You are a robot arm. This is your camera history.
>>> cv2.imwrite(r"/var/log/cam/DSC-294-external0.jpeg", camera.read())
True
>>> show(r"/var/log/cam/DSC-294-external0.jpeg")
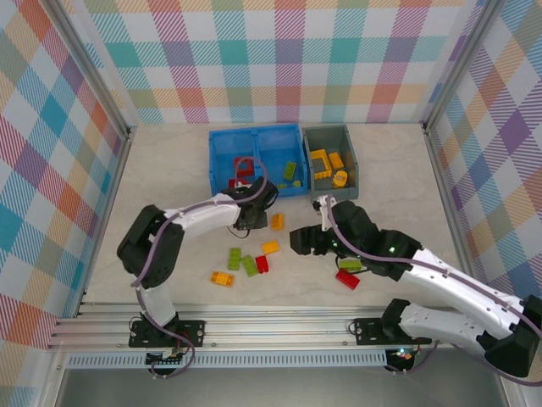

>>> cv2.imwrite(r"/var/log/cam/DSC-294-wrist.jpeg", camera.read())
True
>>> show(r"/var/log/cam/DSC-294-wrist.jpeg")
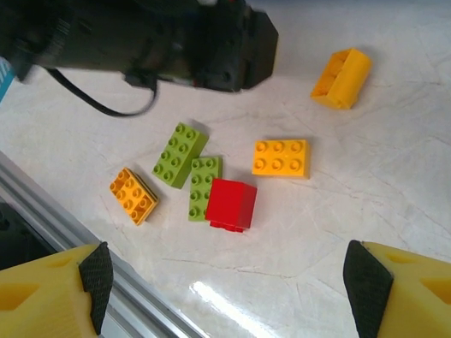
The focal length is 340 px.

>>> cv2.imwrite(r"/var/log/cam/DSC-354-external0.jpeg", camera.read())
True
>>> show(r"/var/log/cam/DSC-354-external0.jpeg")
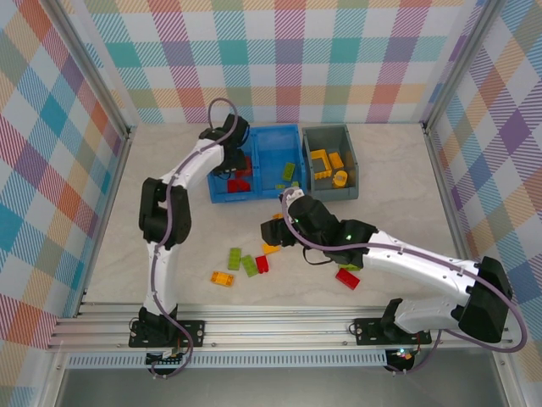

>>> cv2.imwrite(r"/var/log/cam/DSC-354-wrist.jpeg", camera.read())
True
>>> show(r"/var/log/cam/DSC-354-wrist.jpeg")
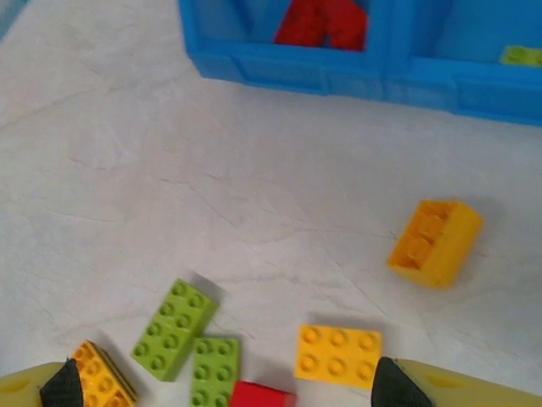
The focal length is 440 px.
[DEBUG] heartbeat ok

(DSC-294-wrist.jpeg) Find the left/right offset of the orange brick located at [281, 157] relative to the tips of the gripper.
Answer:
Right by 5.0 cm
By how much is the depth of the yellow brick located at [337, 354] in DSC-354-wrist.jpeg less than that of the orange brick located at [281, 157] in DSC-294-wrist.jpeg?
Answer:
4.0 cm
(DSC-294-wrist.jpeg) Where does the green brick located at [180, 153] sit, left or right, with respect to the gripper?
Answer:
Left
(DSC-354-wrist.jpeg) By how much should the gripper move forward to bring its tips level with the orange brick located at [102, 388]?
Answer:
15.4 cm
